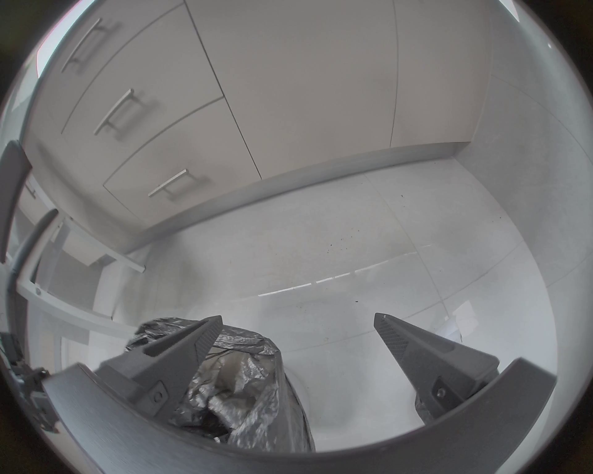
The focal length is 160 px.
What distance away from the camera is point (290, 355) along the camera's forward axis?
0.280 m

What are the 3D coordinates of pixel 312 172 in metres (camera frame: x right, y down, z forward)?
(0.051, -0.204, 0.481)

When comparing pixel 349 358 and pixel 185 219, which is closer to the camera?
pixel 349 358

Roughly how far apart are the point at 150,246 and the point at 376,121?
0.961 m

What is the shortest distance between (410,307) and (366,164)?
44.7cm

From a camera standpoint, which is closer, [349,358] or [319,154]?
[349,358]

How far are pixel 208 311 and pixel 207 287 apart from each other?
0.072 meters

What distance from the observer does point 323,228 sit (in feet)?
1.394

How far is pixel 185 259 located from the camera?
1.566 ft

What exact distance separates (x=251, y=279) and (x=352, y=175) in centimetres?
45.8

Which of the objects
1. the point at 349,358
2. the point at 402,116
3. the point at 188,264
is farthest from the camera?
the point at 188,264

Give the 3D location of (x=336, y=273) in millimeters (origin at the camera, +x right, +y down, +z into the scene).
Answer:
(90, 82, 354)

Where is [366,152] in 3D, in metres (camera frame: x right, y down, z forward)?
(0.194, -0.235, 0.392)

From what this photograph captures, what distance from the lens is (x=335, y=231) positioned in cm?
41.2

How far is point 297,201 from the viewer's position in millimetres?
499

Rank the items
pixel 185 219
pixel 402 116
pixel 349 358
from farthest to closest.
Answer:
pixel 185 219 > pixel 402 116 > pixel 349 358

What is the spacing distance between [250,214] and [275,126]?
289 millimetres

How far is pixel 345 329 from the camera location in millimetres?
287

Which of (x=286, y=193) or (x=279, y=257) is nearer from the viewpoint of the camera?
(x=279, y=257)

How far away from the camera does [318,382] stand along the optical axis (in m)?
0.241

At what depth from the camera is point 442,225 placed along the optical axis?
0.348 m

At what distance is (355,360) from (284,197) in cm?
48.7

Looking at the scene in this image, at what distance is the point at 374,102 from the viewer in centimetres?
27.5
